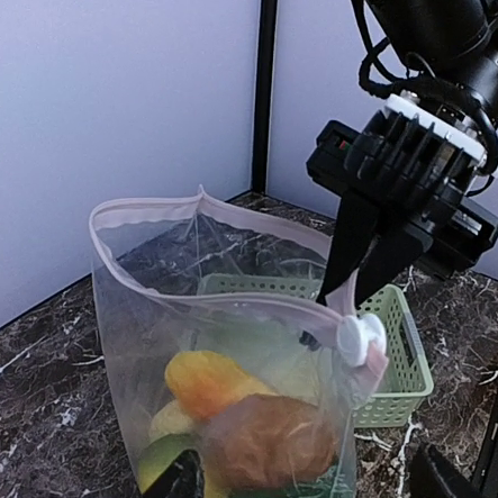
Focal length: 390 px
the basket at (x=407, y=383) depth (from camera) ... 0.468 m
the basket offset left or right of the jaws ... right 0.135 m
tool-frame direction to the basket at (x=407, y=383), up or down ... down
